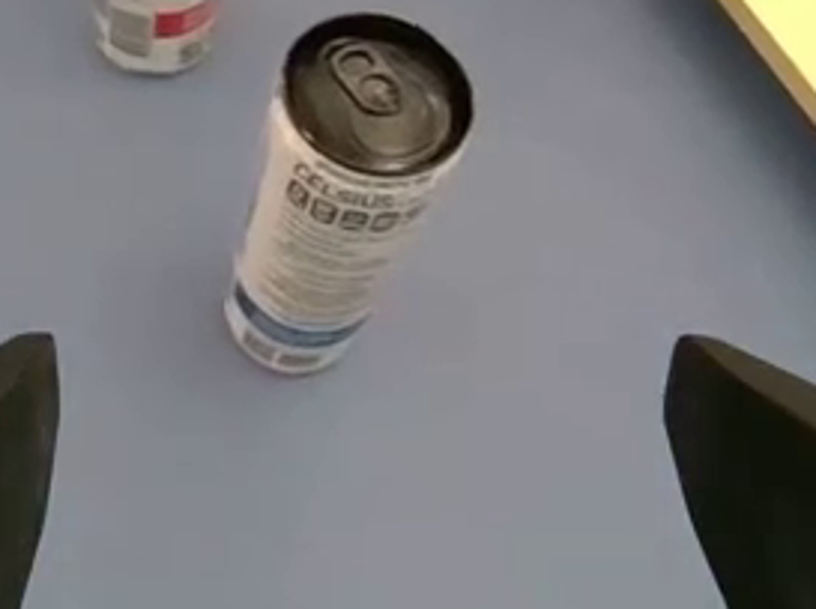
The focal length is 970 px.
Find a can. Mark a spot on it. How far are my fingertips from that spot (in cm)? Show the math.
Where the fingertips would meet: at (380, 381), depth ≈ 10.9 cm
Can: at (369, 120), depth ≈ 26.2 cm
Forward = object depth - fingertip depth = 26.2 - 10.9 = 15.3 cm
Right of the fingertips ≈ 1.2 cm
Down from the fingertips ≈ -4.4 cm
Straight-line distance = sqrt(forward^2 + right^2 + down^2) = sqrt(15.3^2 + 1.2^2 + (-4.4)^2) = 16.0 cm
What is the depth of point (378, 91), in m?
0.27
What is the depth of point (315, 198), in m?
0.27
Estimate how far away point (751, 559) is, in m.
0.09
